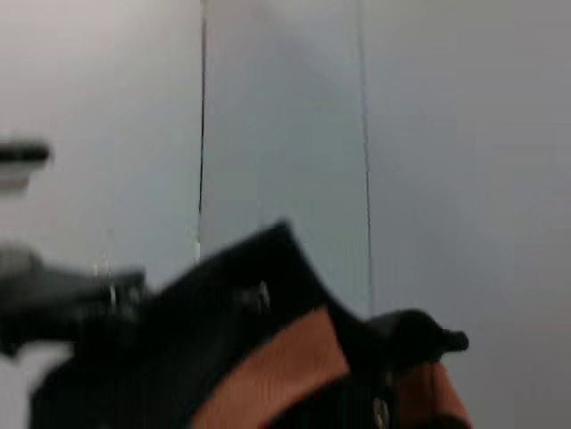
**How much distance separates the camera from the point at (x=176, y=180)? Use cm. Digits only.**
96.3

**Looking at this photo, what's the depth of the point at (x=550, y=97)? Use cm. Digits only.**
55.0

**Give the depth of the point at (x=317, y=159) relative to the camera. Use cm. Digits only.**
78.2

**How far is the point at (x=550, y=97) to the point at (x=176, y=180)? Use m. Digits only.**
0.626

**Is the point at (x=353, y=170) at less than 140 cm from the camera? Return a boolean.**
true

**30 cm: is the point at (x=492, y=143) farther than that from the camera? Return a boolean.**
true

